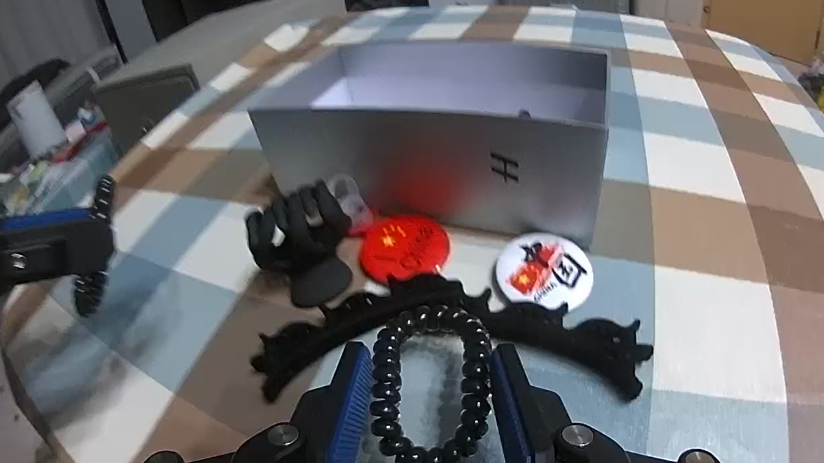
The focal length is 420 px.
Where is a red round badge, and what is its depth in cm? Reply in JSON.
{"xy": [399, 248], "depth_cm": 19.3}
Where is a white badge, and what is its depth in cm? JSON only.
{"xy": [546, 269], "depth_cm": 17.2}
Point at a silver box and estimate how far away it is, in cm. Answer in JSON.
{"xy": [482, 135], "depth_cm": 16.5}
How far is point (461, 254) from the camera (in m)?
0.194
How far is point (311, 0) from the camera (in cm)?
58.6
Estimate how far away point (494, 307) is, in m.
0.170
